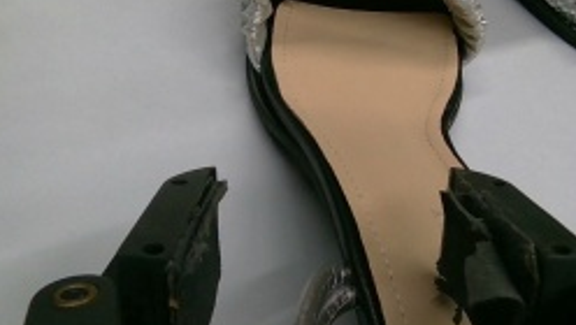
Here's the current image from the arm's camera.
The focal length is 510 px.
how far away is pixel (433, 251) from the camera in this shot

10.0 cm

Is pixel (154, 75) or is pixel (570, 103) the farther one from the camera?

pixel (570, 103)

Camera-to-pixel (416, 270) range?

9.6 cm

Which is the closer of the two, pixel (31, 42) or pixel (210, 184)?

pixel (210, 184)

